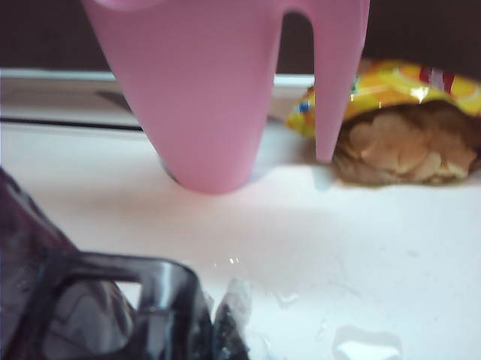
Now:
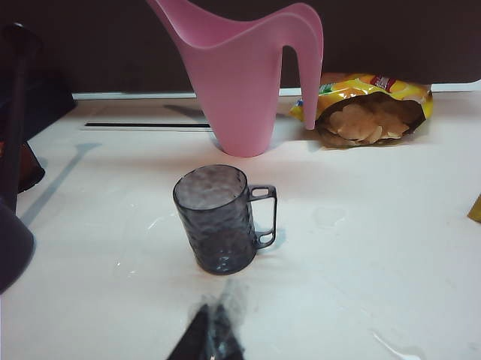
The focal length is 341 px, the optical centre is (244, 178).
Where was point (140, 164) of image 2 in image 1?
[37, 199]
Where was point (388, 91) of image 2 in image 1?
[450, 95]
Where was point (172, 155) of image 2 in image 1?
[92, 183]
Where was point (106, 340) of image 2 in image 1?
out of view
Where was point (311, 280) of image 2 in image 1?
out of view
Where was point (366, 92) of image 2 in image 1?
[420, 98]
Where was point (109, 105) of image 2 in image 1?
[20, 87]
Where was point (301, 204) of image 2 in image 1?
[312, 314]
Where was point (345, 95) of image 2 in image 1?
[381, 99]
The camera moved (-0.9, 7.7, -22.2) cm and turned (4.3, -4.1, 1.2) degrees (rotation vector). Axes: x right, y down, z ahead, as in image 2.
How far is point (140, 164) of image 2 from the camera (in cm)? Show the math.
In image 1: (37, 199)
Lens distortion: small
Corrected for the turn = (37, 199) rotated by (-4.3, 4.1, -1.2) degrees = (68, 227)
Disparity in x = 68 - 140 = -72 px
Pixels from centre = 68 - 244 = -176 px
Depth = (focal length * move right - pixels from centre * move ahead) / disparity = (341 * (-0.9) - (-176) * (-22.2)) / (-72) = (-306.9 - 3907.2) / (-72) = -4214.1 / (-72) = 58.5 cm
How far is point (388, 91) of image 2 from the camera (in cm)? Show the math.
In image 1: (450, 95)
Lens distortion: small
Corrected for the turn = (450, 95) rotated by (-4.3, 4.1, -1.2) degrees = (480, 114)
Disparity in x = 480 - 388 = 92 px
Pixels from centre = 480 - 244 = 236 px
Depth = (focal length * move right - pixels from centre * move ahead) / disparity = (341 * (-0.9) - 236 * (-22.2)) / 92 = (-306.9 - (-5239.2)) / 92 = 4932.3 / 92 = 53.6 cm
